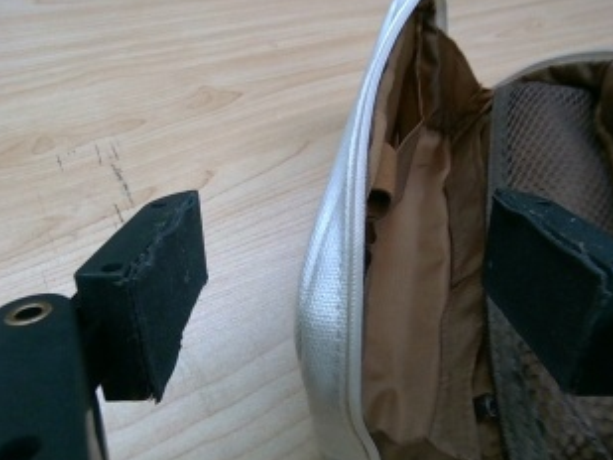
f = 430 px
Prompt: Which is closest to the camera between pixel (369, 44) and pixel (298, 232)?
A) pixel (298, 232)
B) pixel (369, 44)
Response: A

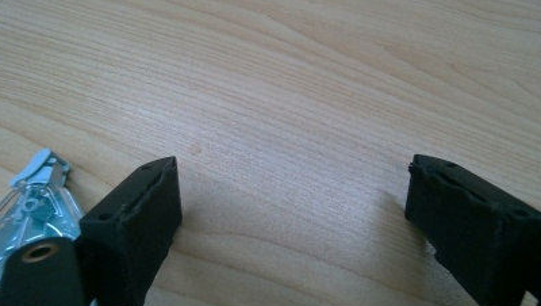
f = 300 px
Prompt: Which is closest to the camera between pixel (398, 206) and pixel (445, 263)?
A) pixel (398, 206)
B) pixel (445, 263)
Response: B

